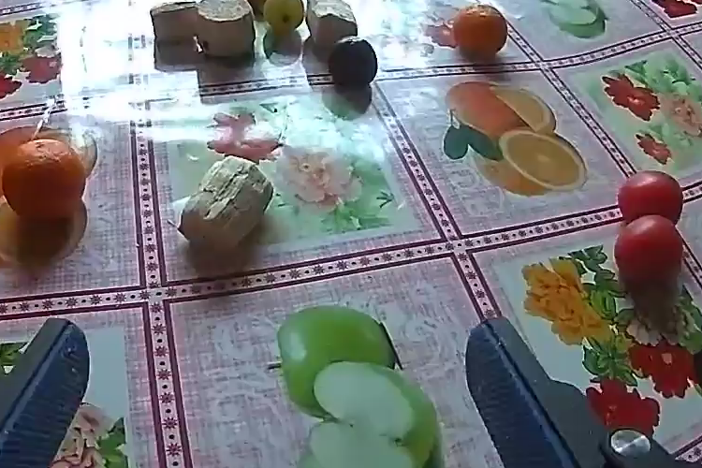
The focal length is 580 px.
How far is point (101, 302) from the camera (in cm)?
20.7
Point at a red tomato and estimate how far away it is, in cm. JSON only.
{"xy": [650, 192], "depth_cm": 23.1}
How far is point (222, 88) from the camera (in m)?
0.30
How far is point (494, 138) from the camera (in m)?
0.29
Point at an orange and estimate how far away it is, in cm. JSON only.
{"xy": [41, 179], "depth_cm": 21.7}
